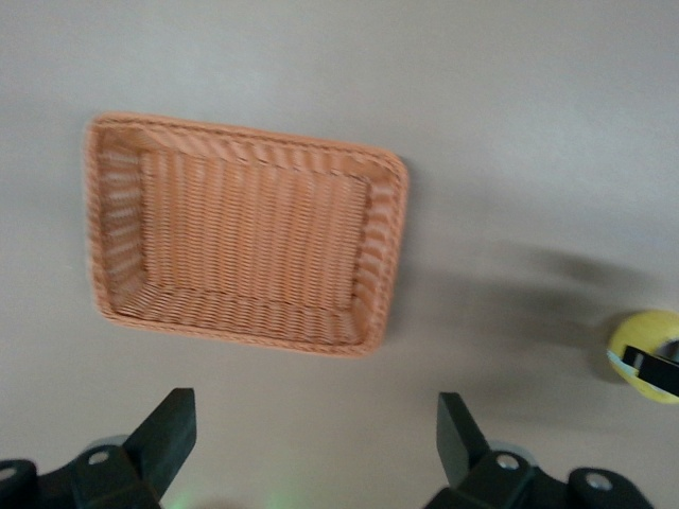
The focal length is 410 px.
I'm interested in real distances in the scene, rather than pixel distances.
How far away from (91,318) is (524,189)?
589 mm

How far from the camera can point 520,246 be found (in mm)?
516

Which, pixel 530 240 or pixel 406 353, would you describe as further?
pixel 406 353

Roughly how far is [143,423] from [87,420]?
606 millimetres

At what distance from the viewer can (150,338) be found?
0.562 metres

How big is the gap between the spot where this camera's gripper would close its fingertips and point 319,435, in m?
0.478

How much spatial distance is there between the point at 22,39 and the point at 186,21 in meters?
0.187

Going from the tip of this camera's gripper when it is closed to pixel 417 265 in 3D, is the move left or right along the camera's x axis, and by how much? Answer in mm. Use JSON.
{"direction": "right", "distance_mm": 105}

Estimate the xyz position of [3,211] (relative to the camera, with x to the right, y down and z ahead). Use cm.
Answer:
(-42.9, -6.0, 51.6)

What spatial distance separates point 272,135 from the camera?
1.394 ft

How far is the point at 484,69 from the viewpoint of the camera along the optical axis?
46.0 cm

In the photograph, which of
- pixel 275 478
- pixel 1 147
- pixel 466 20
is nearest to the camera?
pixel 466 20

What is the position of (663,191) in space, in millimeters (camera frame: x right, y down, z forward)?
(389, -82, 494)

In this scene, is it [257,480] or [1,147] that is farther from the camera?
[257,480]

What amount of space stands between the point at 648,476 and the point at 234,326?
2.114ft

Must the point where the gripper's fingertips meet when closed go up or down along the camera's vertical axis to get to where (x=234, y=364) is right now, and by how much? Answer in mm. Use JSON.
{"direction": "down", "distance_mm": 84}

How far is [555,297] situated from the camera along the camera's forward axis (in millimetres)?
534

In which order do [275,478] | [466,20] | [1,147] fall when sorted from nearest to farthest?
[466,20]
[1,147]
[275,478]

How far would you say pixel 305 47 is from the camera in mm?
457

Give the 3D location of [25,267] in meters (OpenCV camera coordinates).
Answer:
(-0.417, 0.011, 0.537)

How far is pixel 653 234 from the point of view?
509 mm

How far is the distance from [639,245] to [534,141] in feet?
0.637

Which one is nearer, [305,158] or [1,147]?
[305,158]

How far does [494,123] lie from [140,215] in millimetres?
442

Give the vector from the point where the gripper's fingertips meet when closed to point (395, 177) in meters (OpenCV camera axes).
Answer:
(0.066, -0.148, 0.270)

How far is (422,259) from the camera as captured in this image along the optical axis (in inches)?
20.57

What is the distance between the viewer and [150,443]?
0.379 feet
